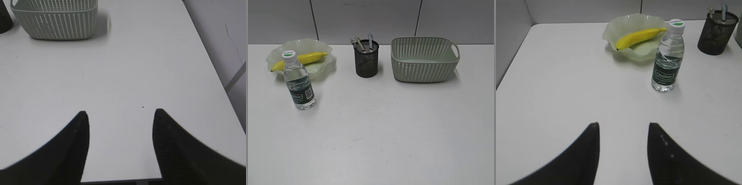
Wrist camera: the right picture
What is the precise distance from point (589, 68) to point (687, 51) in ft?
0.990

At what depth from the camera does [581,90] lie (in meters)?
0.472

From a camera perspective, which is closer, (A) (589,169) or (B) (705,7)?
(A) (589,169)

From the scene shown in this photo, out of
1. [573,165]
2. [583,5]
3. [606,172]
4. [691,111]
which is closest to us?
[573,165]

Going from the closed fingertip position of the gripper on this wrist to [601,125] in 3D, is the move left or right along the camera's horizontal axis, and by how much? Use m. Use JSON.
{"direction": "left", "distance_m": 0.041}

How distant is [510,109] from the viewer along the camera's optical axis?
1.430 ft

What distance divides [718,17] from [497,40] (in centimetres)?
60.4

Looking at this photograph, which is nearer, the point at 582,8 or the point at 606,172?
the point at 606,172

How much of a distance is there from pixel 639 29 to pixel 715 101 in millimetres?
337

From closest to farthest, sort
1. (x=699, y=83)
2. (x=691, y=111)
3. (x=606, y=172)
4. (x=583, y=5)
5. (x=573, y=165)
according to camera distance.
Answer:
(x=573, y=165), (x=606, y=172), (x=691, y=111), (x=699, y=83), (x=583, y=5)

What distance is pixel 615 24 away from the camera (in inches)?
23.86

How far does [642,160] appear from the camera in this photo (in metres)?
0.350

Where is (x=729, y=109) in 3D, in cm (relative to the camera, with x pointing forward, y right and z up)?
(42.9, 24.9, -5.4)

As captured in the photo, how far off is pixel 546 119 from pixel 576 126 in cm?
7.1

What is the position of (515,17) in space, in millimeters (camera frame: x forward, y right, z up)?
(584, -318, 207)

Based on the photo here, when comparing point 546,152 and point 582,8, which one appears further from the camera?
point 582,8

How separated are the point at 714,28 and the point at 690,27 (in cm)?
17.0

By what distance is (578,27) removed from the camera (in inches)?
26.70

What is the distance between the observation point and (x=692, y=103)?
44.1 centimetres

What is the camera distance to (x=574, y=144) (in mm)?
90

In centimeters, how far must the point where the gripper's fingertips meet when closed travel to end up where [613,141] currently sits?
26.8

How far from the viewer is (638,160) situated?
1.150ft

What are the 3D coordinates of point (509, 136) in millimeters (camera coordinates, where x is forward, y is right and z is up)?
(387, -222, -102)

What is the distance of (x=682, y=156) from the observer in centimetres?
8.0

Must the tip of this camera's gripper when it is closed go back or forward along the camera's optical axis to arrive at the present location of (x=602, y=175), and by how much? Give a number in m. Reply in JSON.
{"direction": "forward", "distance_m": 0.213}

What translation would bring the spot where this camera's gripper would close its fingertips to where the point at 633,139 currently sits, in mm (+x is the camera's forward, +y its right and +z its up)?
(259, 25, -72)

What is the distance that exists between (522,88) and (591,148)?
450mm
